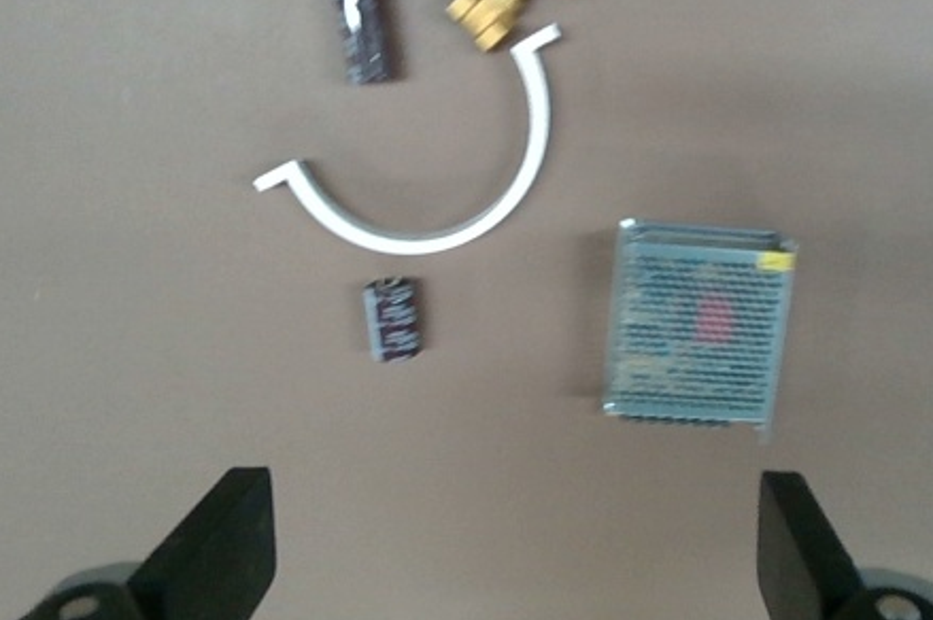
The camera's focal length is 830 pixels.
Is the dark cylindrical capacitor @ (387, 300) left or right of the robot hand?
left
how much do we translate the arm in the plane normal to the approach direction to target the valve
36 millimeters to the left, 146 millimeters up
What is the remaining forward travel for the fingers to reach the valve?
321 millimeters
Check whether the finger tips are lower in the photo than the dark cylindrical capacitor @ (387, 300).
yes
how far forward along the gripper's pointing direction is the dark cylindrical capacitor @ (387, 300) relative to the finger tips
336 millimeters
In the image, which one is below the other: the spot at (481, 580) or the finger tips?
the spot at (481, 580)
